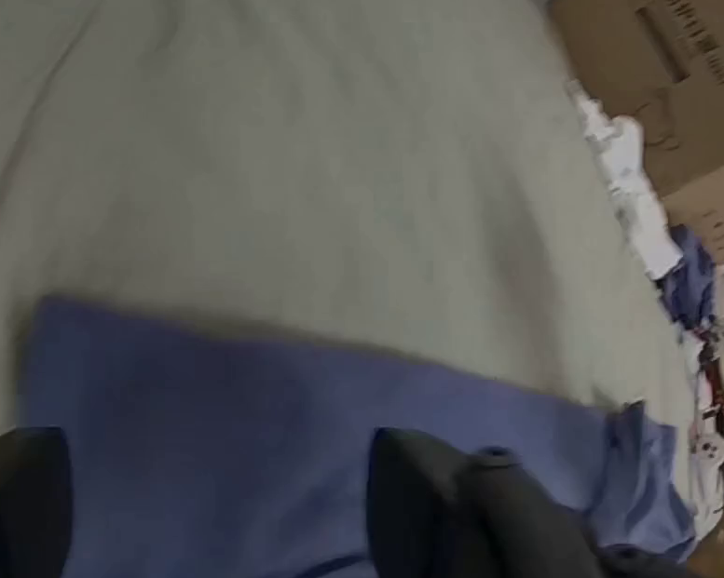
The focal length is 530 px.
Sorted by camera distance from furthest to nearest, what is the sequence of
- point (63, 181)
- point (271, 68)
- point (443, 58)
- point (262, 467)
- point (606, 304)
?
point (606, 304)
point (443, 58)
point (271, 68)
point (262, 467)
point (63, 181)

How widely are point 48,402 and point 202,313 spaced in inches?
3.10

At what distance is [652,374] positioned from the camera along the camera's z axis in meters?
0.730

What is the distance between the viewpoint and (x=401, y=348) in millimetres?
313

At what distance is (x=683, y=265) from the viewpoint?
0.929 m

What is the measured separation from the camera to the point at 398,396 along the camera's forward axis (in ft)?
0.969

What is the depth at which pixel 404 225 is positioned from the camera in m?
0.354

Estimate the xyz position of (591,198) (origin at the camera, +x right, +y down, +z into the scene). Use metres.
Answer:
(0.342, -0.119, 0.740)

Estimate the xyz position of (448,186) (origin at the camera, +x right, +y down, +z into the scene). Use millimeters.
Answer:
(71, -79, 416)

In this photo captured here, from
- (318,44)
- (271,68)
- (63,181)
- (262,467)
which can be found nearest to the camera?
(63,181)

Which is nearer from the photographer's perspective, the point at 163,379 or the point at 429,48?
the point at 163,379

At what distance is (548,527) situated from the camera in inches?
3.05

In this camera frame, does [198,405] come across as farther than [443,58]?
No

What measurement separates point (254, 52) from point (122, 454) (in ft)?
0.807

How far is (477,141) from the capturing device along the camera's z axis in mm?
492

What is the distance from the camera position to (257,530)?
0.208 meters

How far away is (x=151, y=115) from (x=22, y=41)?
0.073 metres

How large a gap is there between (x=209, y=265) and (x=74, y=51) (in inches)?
4.88

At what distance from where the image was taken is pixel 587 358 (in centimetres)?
53.2

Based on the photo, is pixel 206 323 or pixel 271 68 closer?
pixel 206 323

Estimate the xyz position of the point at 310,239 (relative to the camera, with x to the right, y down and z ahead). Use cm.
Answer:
(-2.7, -2.7, 28.5)

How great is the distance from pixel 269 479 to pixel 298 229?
0.426ft

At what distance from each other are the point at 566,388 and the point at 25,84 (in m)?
0.477
